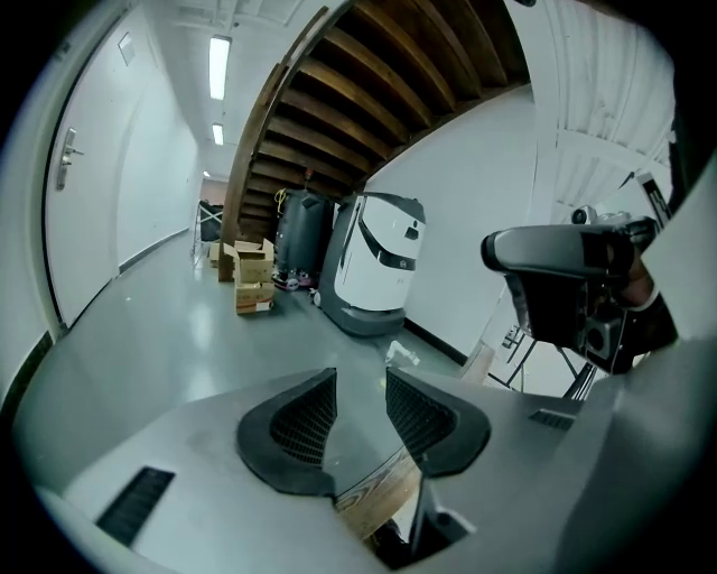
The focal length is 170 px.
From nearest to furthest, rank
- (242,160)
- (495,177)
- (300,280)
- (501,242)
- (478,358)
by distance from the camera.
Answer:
1. (501,242)
2. (495,177)
3. (242,160)
4. (478,358)
5. (300,280)

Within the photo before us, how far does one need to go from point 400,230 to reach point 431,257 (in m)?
0.453

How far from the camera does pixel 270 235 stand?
2.432 m

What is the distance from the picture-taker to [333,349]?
3.485ft

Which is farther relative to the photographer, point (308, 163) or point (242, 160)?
point (308, 163)

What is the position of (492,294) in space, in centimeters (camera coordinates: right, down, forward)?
(94.6, 4.7, 105.3)

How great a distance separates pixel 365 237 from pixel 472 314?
3.258 feet

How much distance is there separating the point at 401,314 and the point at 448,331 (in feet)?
1.397

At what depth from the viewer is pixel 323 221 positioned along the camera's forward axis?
5.563ft

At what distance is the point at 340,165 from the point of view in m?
1.671

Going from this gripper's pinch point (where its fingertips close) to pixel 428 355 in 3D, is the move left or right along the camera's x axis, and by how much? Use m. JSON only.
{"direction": "right", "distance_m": 0.527}

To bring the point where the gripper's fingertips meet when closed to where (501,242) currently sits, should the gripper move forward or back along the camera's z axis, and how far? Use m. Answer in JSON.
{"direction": "back", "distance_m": 0.030}

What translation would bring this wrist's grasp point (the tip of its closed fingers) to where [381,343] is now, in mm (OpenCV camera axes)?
(140, 381, 1160)

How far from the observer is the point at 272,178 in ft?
5.379

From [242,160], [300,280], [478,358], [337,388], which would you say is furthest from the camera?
[300,280]

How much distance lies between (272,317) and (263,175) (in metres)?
1.505

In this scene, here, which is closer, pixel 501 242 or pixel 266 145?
pixel 501 242

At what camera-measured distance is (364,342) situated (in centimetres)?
122.9

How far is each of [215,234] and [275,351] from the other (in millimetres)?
2256

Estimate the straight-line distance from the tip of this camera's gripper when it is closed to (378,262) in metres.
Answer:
1.035

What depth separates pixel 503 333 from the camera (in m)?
1.679

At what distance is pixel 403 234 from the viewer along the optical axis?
113.4cm

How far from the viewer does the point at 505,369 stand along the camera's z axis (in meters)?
1.973

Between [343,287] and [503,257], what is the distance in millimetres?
1172

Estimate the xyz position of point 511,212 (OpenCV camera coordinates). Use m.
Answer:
(1.066, -0.541, 0.915)

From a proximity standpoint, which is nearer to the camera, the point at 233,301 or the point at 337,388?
the point at 337,388

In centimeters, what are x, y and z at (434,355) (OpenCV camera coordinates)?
(59.1, 56.2, 127.6)
